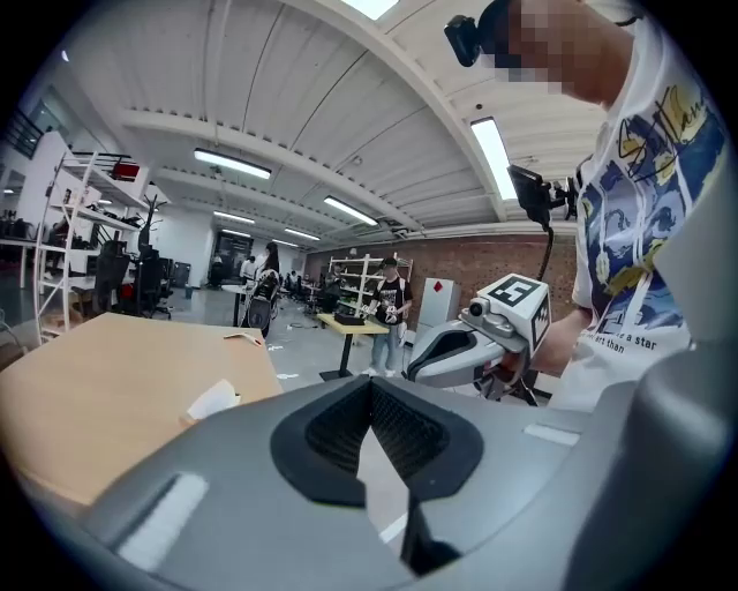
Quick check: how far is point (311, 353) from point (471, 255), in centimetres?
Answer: Around 332.0 cm.
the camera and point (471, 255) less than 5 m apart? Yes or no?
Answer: yes
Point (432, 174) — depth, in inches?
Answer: It's about 83.8 in away.
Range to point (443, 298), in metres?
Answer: Point (443, 298) sits about 2.764 m away.
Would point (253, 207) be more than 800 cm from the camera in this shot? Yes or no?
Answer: no
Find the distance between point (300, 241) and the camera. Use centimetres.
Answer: Roughly 556.1 cm.
